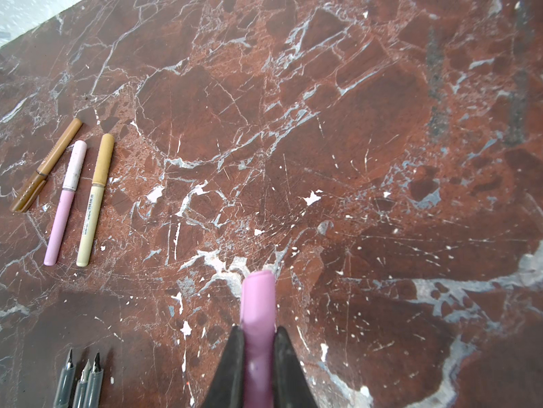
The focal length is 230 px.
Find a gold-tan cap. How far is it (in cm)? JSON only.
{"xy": [99, 177], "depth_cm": 25.5}
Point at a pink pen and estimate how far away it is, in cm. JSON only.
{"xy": [70, 183], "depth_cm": 27.0}
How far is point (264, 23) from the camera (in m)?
0.244
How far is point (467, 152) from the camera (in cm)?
15.3
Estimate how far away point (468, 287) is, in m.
0.136
